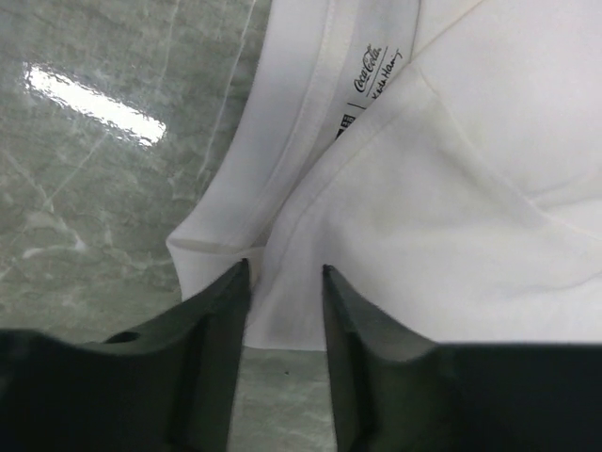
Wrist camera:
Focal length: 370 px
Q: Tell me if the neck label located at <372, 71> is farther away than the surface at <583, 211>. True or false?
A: false
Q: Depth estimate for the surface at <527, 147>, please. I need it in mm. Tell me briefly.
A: In this image, the depth of the surface at <527, 147> is roughly 159 mm.
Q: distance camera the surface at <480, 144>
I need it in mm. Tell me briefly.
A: From where the picture was taken, the surface at <480, 144> is about 156 mm away.
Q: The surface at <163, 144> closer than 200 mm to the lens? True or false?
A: true
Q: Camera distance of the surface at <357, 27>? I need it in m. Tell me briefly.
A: The surface at <357, 27> has a depth from the camera of 0.132 m.
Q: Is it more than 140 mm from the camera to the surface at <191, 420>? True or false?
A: false
